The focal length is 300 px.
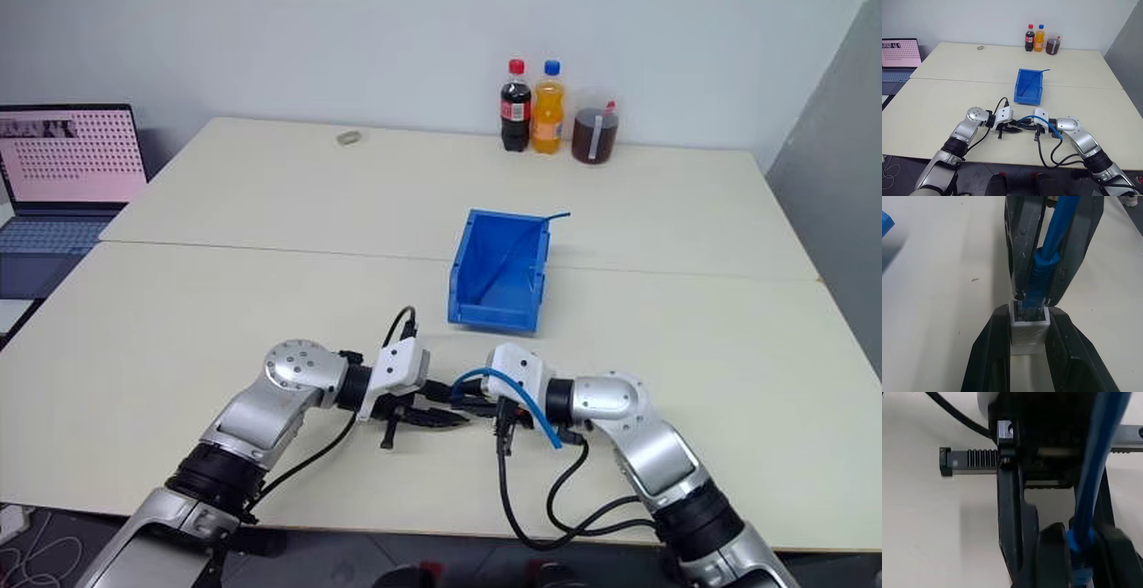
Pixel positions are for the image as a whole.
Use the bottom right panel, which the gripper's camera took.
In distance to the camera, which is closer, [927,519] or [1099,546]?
[1099,546]

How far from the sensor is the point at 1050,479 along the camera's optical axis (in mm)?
147

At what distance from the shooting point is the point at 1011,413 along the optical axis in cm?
12.8

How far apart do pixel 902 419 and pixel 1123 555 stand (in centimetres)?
20.0

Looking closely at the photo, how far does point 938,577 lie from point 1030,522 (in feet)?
0.19

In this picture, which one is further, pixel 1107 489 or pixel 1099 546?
pixel 1107 489

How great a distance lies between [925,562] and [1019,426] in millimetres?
80

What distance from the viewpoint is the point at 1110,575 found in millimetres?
66

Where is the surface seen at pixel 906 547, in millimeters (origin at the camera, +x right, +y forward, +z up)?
(-53, 154, -29)

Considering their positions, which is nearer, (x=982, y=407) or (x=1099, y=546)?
(x=1099, y=546)

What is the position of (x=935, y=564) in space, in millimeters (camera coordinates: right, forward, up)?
(-37, 148, -36)

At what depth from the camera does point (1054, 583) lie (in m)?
0.06

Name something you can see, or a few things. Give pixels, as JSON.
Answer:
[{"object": "blue cable", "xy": [1100, 437]}]

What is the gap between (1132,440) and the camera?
0.445 feet

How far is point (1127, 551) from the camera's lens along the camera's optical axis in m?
0.07

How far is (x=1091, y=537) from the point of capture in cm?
8.2

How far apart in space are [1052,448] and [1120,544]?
61 millimetres

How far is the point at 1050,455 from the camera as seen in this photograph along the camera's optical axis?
0.416 ft
